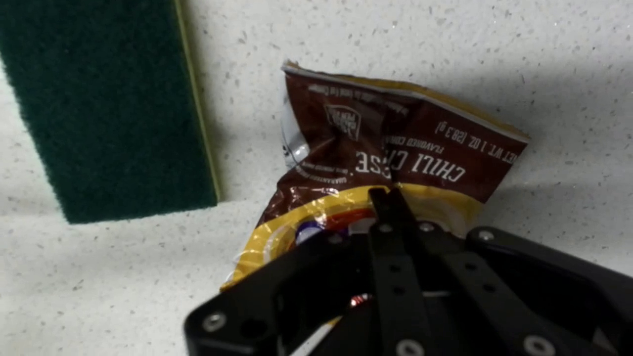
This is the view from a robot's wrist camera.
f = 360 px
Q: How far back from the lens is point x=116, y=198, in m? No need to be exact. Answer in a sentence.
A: The z-distance from the camera to point x=116, y=198 is 0.17 metres.
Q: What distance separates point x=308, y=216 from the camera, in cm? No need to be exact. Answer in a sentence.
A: The estimated depth of point x=308, y=216 from the camera is 16 centimetres.
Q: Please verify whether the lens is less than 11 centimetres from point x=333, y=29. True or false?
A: False
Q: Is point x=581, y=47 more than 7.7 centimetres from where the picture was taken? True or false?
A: True
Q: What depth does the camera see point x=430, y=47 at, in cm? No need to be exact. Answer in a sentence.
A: The depth of point x=430, y=47 is 17 centimetres.
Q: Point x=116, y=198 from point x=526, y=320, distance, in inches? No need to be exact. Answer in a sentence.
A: The distance from point x=116, y=198 to point x=526, y=320 is 7 inches.
